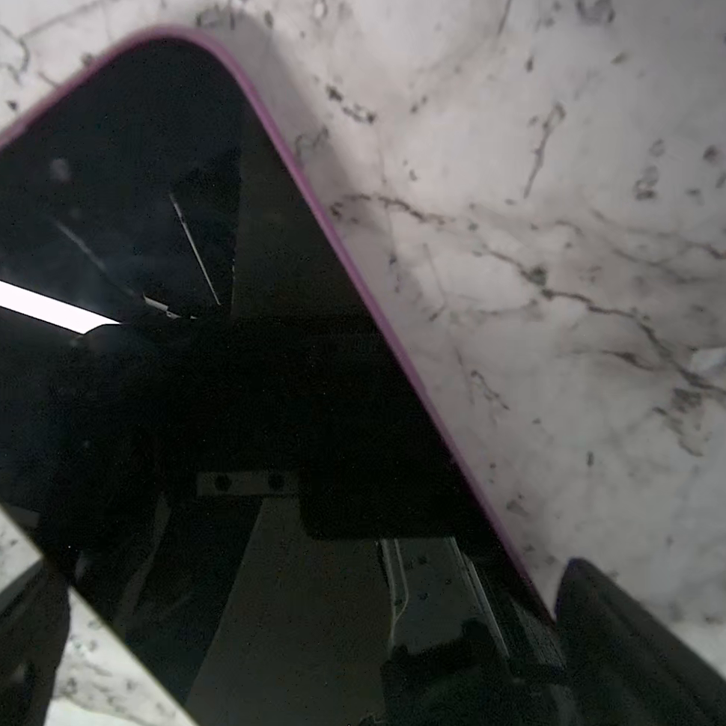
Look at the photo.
Where along the depth axis is the phone at pixel (112, 307), counting from the camera?
[A] 8.0 centimetres [B] 5.4 centimetres [C] 3.7 centimetres [D] 2.5 centimetres
[A]

Do I correct left or right to get aligned with the phone at pixel (112, 307)?
[A] left [B] right
[A]

